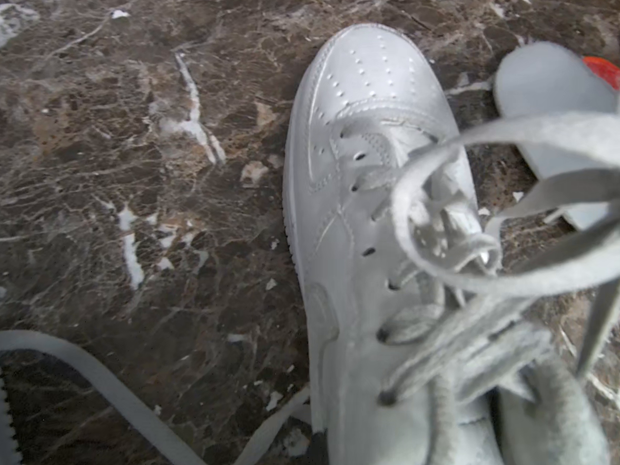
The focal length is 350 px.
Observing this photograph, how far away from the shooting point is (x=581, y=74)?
0.229m

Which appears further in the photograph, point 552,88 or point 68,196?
point 552,88

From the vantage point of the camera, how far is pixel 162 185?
19.2 centimetres

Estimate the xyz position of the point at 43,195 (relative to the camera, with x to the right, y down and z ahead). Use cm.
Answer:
(-12.9, -1.6, 18.4)

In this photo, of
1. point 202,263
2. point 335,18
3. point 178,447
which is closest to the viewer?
point 178,447

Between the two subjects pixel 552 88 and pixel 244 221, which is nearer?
pixel 244 221

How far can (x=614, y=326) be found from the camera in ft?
0.639

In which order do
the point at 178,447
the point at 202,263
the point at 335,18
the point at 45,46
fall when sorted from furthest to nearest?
the point at 335,18, the point at 45,46, the point at 202,263, the point at 178,447

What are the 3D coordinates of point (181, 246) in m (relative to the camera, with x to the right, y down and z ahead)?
(-0.063, 0.007, 0.183)

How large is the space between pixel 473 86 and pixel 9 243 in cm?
27.8

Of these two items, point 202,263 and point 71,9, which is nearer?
point 202,263

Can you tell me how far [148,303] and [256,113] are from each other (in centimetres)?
11.3

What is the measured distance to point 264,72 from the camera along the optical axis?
0.222m

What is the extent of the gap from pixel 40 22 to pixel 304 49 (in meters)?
0.147

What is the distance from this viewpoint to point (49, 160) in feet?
0.622

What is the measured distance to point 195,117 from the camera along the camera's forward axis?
0.677 feet

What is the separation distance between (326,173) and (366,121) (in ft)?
0.081

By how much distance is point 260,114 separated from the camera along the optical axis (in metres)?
0.212

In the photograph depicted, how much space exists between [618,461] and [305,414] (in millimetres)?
167

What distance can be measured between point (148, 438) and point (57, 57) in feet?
0.634

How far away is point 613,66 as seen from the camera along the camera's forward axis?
0.251 m

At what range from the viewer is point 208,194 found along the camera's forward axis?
7.61 inches

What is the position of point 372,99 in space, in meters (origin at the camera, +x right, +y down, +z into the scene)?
(0.026, -0.051, 0.146)
